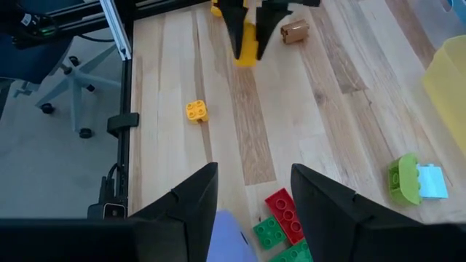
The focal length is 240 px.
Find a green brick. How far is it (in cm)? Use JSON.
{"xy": [267, 230], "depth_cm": 30.1}
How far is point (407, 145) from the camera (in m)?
0.33
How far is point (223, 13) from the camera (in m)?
0.31
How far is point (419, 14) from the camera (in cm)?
40.9
